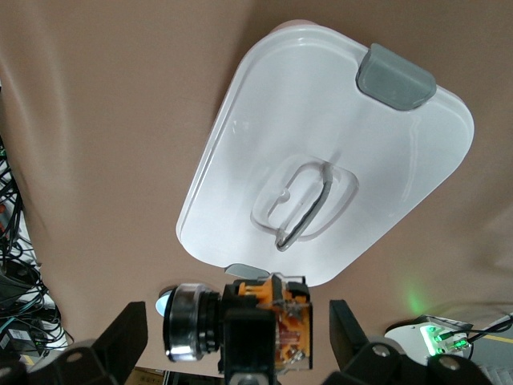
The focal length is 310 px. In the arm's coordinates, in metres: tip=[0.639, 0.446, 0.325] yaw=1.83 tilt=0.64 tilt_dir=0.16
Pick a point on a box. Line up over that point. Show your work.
Box: pixel (321, 144)
Where the gripper would land: (237, 306)
Gap right in the picture ≈ 0.059 m
Gap up in the picture ≈ -0.012 m (measured in the arm's xy plane; from this camera angle, the point appears above the landing spot)
Picture right, in the arm's axes = (cos(yaw), sin(yaw)) = (cos(1.83), sin(1.83)) = (-0.256, 0.967)
Picture up, in the arm's axes = (-sin(yaw), cos(yaw)) = (-0.967, -0.256)
Move = gap right · picture right + gap up · picture up = 0.059 · (-0.256, 0.967) + (-0.012) · (-0.967, -0.256) = (-0.003, 0.060) m
Goal = tip + move = (0.639, 0.446) + (-0.003, 0.060) = (0.636, 0.506) m
Distance to move = √((-0.003)² + 0.060²) = 0.060 m
Already lined up (within 0.02 m)? 0.060 ≥ 0.02, so no
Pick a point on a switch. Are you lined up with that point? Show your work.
Switch: pixel (264, 322)
Where the gripper would land: (237, 306)
Gap right in the picture ≈ 0.015 m
Gap up in the picture ≈ 0.000 m
Picture right, in the arm's axes = (cos(yaw), sin(yaw)) = (cos(1.83), sin(1.83)) = (-0.256, 0.967)
Picture up, in the arm's axes = (-sin(yaw), cos(yaw)) = (-0.967, -0.256)
Move = gap right · picture right + gap up · picture up = 0.015 · (-0.256, 0.967) + 0.000 · (-0.967, -0.256) = (-0.004, 0.015) m
Goal = tip + move = (0.639, 0.446) + (-0.004, 0.015) = (0.635, 0.461) m
Distance to move = √((-0.004)² + 0.015²) = 0.016 m
Lined up (within 0.02 m)? 0.016 < 0.02, so yes
